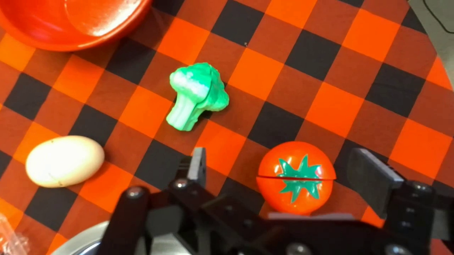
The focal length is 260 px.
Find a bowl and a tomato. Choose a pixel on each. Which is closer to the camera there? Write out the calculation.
Bowl: at (55, 25), depth ≈ 27.3 cm
Tomato: at (297, 174), depth ≈ 20.2 cm
Depths: 20.2 < 27.3
Closer: tomato
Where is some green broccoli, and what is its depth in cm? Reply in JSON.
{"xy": [196, 82], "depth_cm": 20.6}
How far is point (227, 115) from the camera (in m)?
0.256
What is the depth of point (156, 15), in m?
0.275
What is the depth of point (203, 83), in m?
0.206
